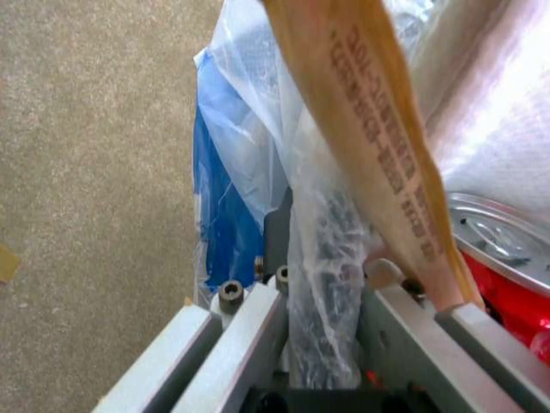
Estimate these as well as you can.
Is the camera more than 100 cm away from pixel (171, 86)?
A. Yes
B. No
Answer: B
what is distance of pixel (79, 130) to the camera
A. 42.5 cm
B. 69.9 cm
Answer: A
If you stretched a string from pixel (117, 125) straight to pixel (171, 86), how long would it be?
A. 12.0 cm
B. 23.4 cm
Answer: A
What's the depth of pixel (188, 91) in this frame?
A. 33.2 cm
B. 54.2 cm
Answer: B
